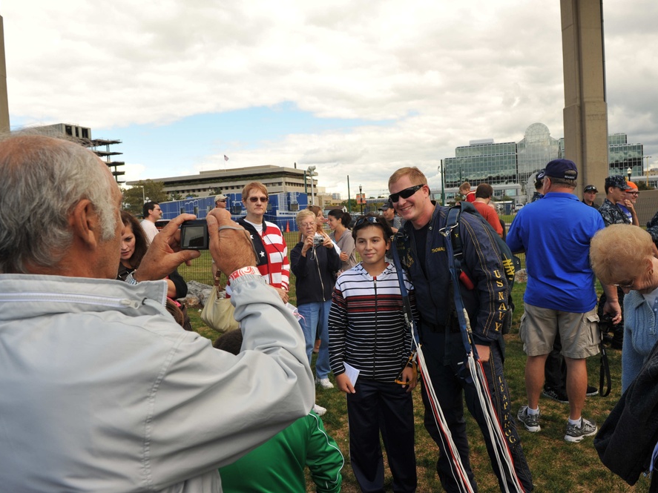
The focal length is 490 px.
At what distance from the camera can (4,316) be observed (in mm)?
1041

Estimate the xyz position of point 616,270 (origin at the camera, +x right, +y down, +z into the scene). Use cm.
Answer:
(148, 12, 250)

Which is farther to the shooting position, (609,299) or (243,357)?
(609,299)

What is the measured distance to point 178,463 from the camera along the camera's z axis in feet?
3.40

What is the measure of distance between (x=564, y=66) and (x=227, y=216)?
19.8m

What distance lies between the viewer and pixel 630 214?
6299mm

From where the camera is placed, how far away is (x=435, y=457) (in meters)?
4.33

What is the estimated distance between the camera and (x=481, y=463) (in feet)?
13.8

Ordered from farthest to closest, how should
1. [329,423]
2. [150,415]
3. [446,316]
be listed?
[329,423]
[446,316]
[150,415]

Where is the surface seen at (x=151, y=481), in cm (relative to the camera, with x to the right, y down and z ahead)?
(-36, 48, 101)

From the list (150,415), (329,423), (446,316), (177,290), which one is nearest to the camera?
(150,415)

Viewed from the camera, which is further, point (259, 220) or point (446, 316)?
point (259, 220)

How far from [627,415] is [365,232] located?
205cm

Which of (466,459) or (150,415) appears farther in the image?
(466,459)

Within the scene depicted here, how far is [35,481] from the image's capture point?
97 centimetres

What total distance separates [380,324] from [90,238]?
8.38 ft

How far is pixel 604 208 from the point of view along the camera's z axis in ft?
20.0

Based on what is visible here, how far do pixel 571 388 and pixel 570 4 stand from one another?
17059 mm

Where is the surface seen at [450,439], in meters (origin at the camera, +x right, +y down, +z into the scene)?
(0.76, 1.21, 3.07)

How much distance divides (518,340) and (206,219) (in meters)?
6.71

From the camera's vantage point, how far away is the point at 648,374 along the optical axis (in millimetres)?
1776

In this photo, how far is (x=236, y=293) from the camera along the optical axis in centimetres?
137

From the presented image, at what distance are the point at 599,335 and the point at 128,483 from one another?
4286mm
